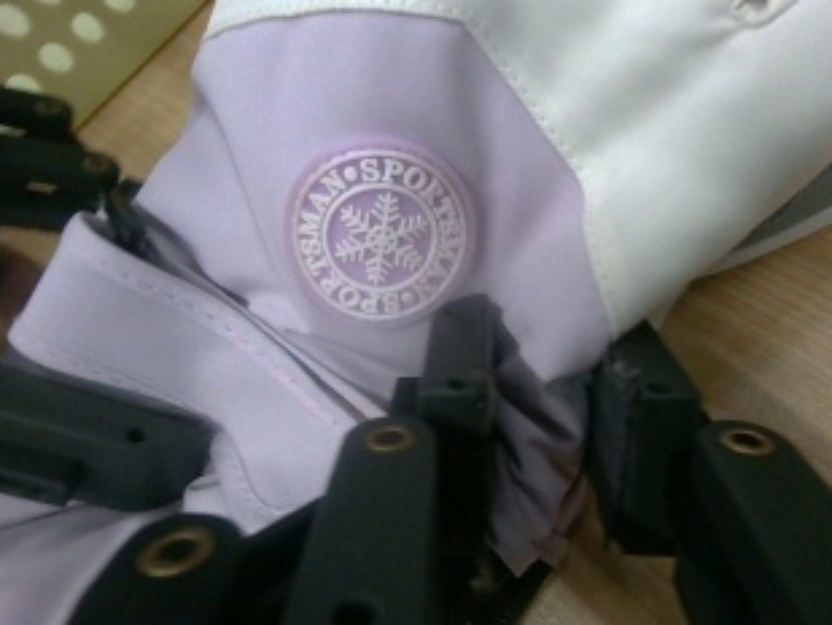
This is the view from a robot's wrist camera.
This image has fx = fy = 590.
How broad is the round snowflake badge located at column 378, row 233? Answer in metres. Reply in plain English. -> Measured across, the round snowflake badge located at column 378, row 233 comes to 0.027 m.
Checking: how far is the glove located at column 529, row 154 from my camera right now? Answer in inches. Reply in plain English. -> In this image, the depth of the glove located at column 529, row 154 is roughly 3.4 in.
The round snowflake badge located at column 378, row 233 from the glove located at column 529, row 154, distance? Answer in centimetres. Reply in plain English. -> The estimated distance from the glove located at column 529, row 154 to the round snowflake badge located at column 378, row 233 is 2.5 cm.
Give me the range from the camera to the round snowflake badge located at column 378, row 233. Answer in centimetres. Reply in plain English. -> The estimated depth of the round snowflake badge located at column 378, row 233 from the camera is 8.8 cm.
